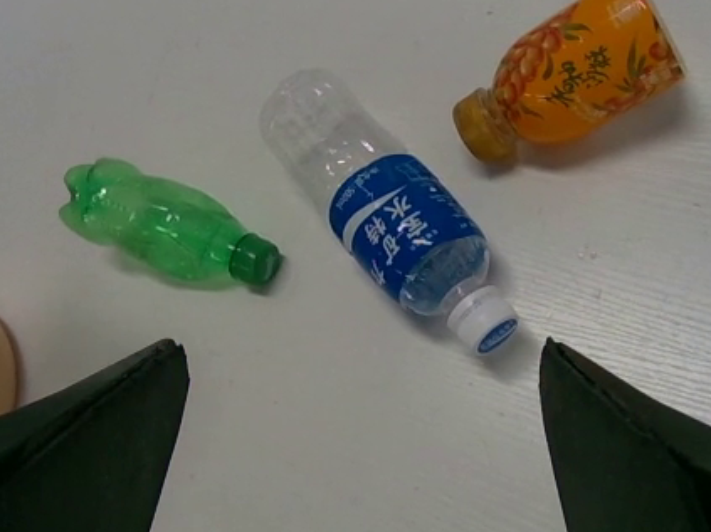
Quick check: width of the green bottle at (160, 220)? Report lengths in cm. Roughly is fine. 6
